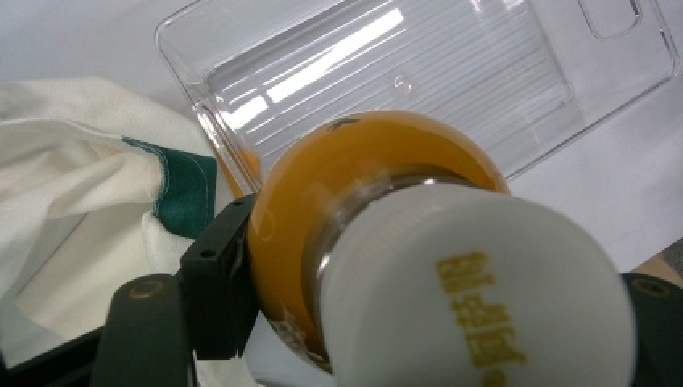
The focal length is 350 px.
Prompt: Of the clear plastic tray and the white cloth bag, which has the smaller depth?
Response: The white cloth bag is in front.

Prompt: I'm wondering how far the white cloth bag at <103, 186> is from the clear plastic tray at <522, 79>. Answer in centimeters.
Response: It's about 29.2 centimetres.

